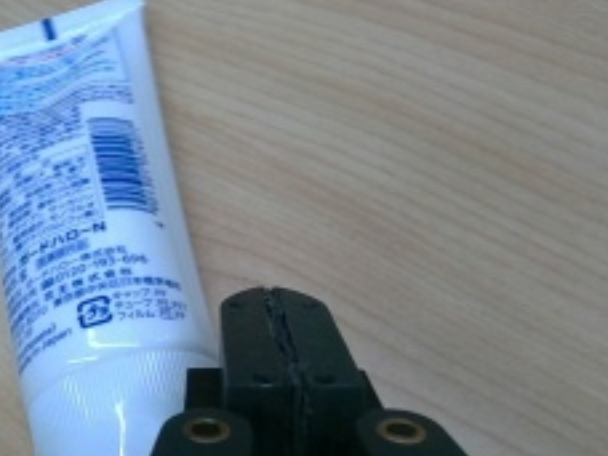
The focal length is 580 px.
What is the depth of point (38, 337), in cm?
13.0
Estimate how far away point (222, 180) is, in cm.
16.0
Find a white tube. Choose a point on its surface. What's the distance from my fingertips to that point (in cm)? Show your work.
Where the fingertips would meet: at (265, 342), depth ≈ 11.2 cm
White tube: at (110, 318), depth ≈ 12.8 cm
Forward = object depth - fingertip depth = 12.8 - 11.2 = 1.6 cm
Right of the fingertips ≈ -3.3 cm
Down from the fingertips ≈ -0.4 cm
Total distance = sqrt(forward^2 + right^2 + down^2) = sqrt(1.6^2 + (-3.3)^2 + (-0.4)^2) = 3.7 cm
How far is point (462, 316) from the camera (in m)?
0.139
